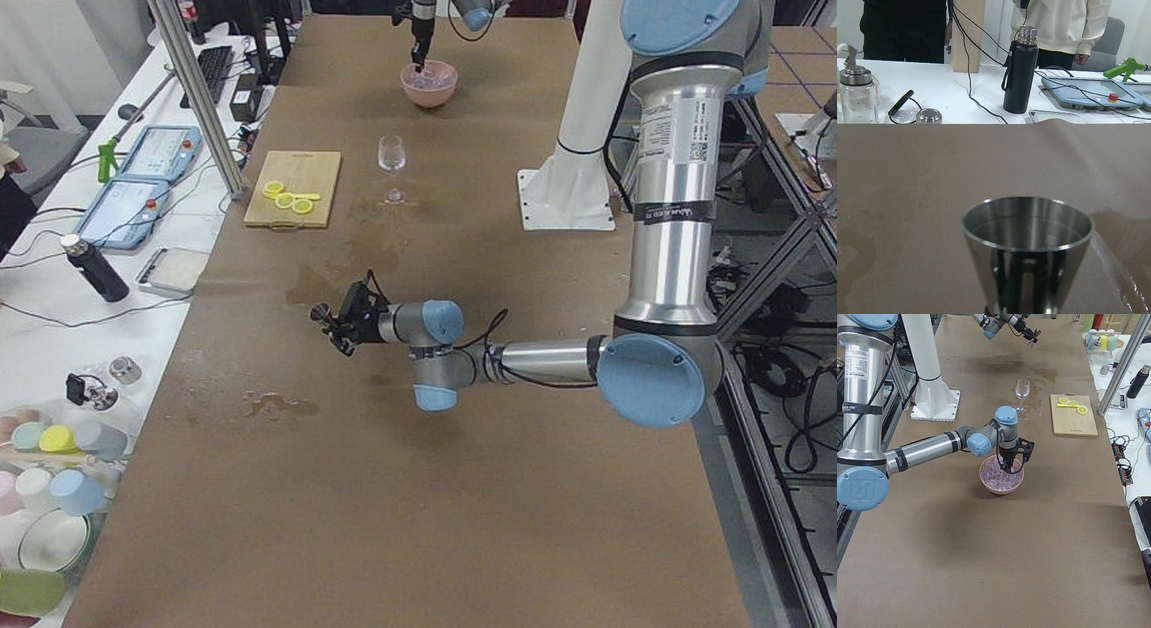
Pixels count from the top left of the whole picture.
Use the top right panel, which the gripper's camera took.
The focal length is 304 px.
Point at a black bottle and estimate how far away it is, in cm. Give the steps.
Location: (1020, 73)
Endpoints: (1010, 112), (1029, 26)
Span in pixels = √((1029 − 1010)² + (112 − 26)²) = 88 px
True span ≈ 22.9 cm
Distance = focal length × true span / span in pixels = 304 × 22.9 / 88 = 79.1 cm
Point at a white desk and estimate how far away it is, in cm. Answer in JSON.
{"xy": [977, 108], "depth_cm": 86.2}
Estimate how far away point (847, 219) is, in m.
0.331
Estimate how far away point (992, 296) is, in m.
0.182
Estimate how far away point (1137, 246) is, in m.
0.355
